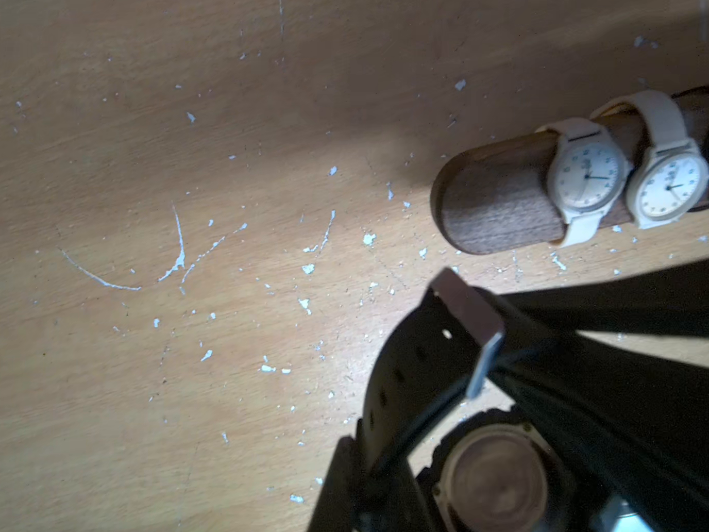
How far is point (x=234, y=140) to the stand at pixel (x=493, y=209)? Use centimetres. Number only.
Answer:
18.1
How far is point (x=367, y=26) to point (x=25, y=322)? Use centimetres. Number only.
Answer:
33.2
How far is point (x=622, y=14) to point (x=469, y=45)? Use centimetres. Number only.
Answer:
9.9
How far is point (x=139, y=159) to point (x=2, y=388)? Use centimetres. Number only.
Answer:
21.5
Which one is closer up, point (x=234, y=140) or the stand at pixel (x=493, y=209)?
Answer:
stand at pixel (x=493, y=209)
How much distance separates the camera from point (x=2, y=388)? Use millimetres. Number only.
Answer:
291
